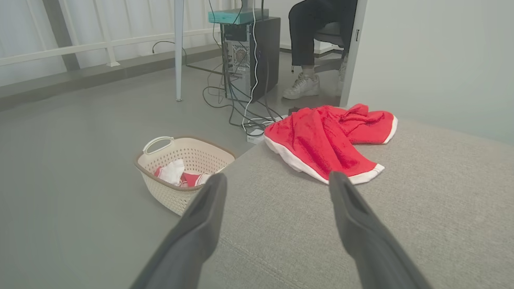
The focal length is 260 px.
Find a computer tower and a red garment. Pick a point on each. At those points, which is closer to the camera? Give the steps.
Computer tower: at (239, 38), depth ≈ 144.5 cm
Red garment: at (311, 138), depth ≈ 40.9 cm
Depths: 40.9 < 144.5
Closer: red garment
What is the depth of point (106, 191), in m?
0.944
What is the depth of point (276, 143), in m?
0.417
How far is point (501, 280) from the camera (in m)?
0.245
